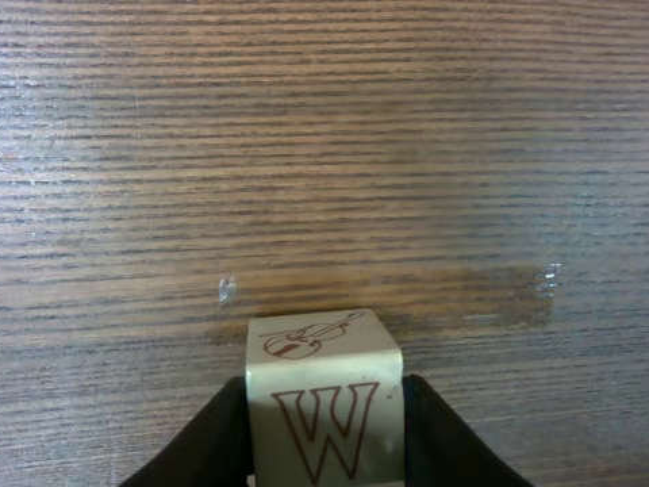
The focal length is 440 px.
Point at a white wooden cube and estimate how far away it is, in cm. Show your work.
Pixel: (322, 356)
Opposite edges: (249, 403), (401, 395)
Size in pixels = sqrt((401 - 249)^2 + (403 - 395)^2) = 152 px
True size ≈ 2.9 cm
Distance = focal length * true size / size in pixels = 440 * 2.9 / 152 = 8.4 cm
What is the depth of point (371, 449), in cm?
8.3
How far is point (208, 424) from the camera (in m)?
0.071
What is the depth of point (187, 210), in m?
0.106
